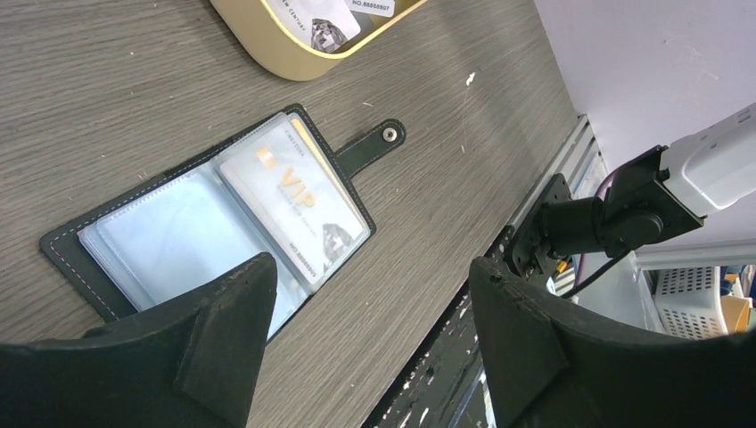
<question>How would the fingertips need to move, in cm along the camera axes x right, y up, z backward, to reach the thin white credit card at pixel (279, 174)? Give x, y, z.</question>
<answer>[-5.4, 4.2, -7.3]</answer>
